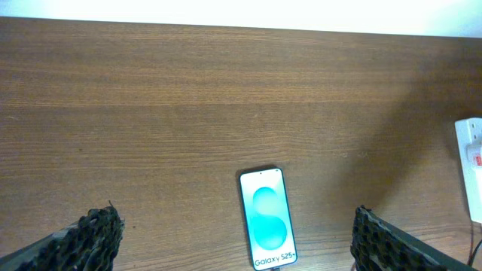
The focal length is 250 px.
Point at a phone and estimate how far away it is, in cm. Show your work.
Pixel: (263, 191)
Edge pixels: (246, 222), (289, 215)
Apparent size = √((289 − 246)² + (222 − 215)²) = 44 px
Real size ≈ 7.4 cm
Distance = focal length × real size / apparent size = 250 × 7.4 / 44 = 42.0 cm
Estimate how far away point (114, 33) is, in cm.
41.4
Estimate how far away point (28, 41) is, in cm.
38.8
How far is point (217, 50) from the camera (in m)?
0.444
